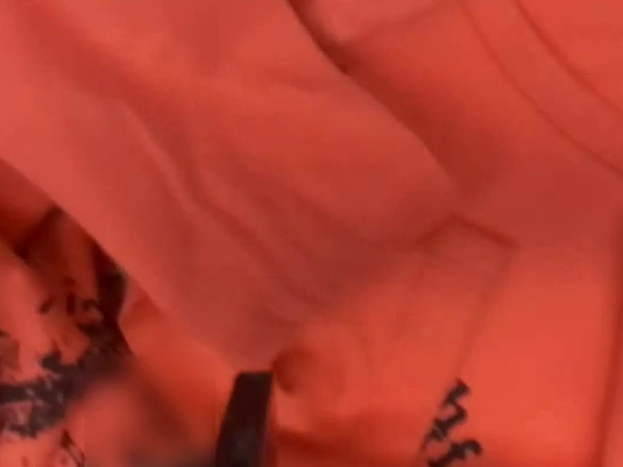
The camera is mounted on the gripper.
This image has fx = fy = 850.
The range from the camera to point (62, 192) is two hundred eight millimetres.
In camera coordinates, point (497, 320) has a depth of two hundred thirty-two millimetres.
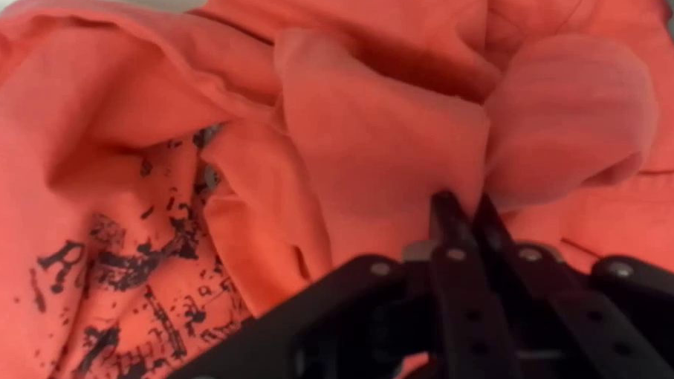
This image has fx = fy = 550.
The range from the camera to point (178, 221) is two hundred twenty-five millimetres.
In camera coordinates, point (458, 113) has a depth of one hundred fifty-six millimetres.
